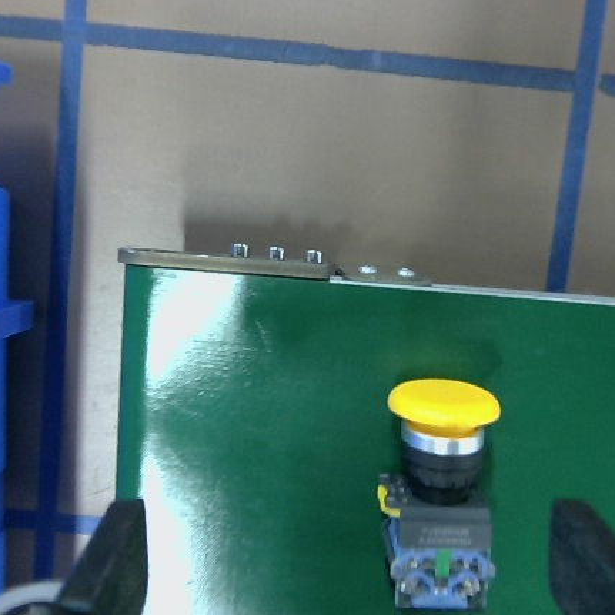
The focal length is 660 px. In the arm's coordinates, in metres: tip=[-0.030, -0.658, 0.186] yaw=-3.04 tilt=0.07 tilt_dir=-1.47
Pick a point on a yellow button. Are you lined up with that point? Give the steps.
Yellow button: at (453, 408)
Where the gripper would land: (337, 411)
Error right in the image ~ 0.042 m
Error up in the image ~ 0.003 m
Image right, in the arm's axes = (cos(yaw), sin(yaw)) = (cos(-3.04), sin(-3.04)) = (-0.995, -0.101)
Image up, in the arm's axes = (-sin(yaw), cos(yaw)) = (0.101, -0.995)
Move = error right * image right + error up * image up = 0.042 * (-0.995, -0.101) + 0.003 * (0.101, -0.995) = (-0.041, -0.007) m
New position = tip + move = (-0.030, -0.658) + (-0.041, -0.007) = (-0.071, -0.665) m
Length of the move = sqrt((-0.041)**2 + (-0.007)**2) = 0.042 m
Lined up (within 0.02 m)? 0.042 >= 0.02, so no
